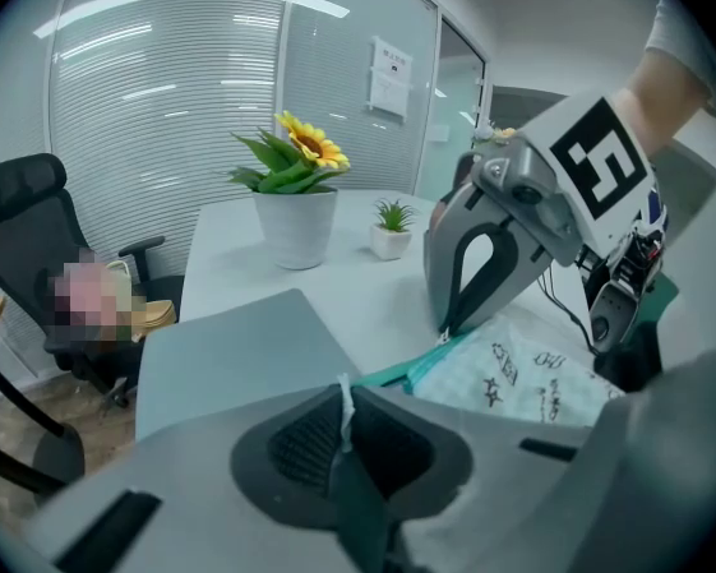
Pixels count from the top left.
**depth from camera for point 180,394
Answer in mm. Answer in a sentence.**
The distance between the lens and point 180,394 is 81 millimeters.

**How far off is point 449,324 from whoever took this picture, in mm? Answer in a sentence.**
From where the picture was taken, point 449,324 is about 151 millimeters away.

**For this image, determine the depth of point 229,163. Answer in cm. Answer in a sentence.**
The estimated depth of point 229,163 from the camera is 69.3 centimeters.

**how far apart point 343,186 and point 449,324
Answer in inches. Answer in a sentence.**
In the real scene, point 343,186 and point 449,324 are separated by 45.7 inches, point to point.

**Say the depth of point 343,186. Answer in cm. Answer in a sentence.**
The distance between the lens and point 343,186 is 110.6 centimeters.

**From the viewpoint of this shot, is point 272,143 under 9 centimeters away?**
no

